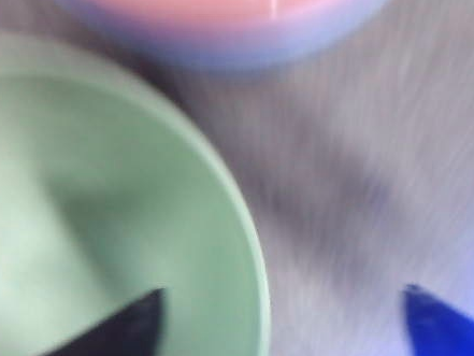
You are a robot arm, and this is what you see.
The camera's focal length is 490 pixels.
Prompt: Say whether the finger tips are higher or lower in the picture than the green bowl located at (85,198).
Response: lower

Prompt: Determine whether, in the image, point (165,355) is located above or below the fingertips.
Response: below

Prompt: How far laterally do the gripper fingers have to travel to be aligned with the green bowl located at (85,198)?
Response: left: 83 mm

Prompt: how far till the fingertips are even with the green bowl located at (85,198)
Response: roughly 77 mm

